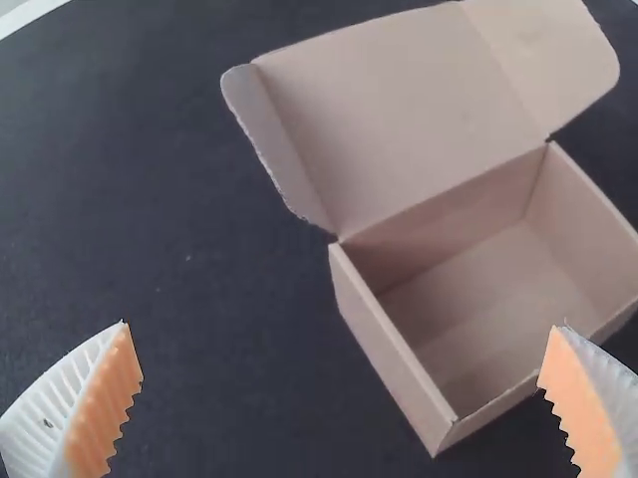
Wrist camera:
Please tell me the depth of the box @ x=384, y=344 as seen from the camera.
0.30 meters
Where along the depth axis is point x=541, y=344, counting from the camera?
0.36 meters
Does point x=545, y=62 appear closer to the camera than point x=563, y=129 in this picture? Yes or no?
Yes
